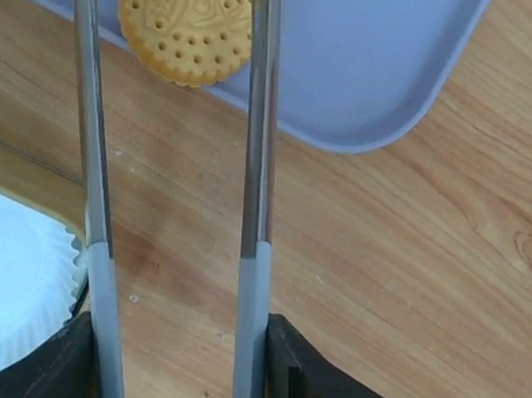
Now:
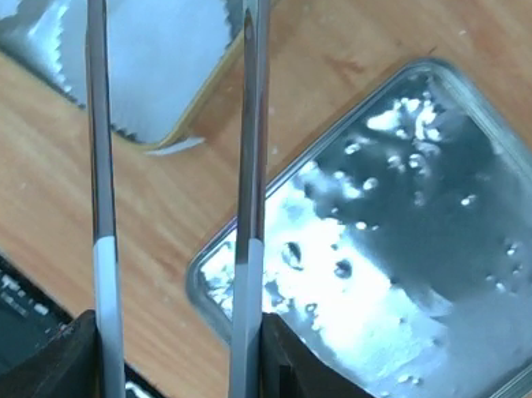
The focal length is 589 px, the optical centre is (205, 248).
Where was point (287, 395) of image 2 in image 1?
on the gripper
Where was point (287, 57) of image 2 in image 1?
out of view
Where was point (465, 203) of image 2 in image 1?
out of view
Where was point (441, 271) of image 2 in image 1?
out of view
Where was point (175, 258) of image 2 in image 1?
out of view
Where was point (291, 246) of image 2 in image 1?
out of view
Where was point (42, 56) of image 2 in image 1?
out of view
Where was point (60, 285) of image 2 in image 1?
out of view
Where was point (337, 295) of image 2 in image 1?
out of view
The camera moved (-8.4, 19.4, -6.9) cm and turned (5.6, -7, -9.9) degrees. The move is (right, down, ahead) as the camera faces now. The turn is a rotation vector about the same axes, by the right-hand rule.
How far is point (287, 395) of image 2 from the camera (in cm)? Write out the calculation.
Match in image 1: it moves with the camera, so can't triangulate
Depth ≈ 9.3 cm
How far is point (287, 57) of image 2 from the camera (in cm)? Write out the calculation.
Match in image 1: out of view, so can't triangulate
Depth ≈ 30.9 cm
